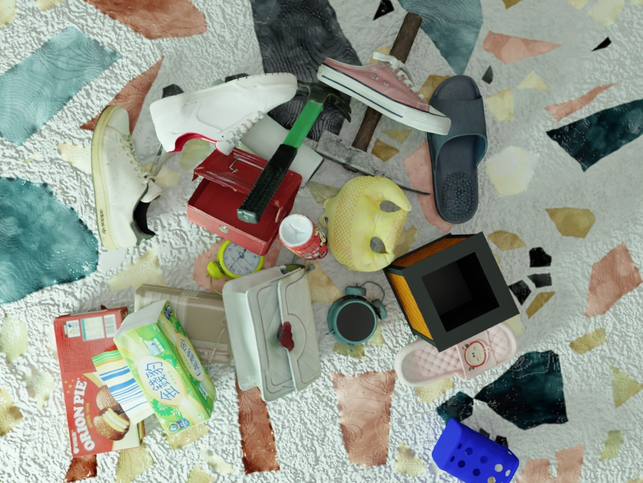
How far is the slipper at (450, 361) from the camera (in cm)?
109.5
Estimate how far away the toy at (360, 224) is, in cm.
107.6
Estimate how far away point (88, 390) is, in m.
1.03
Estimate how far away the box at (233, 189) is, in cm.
104.1
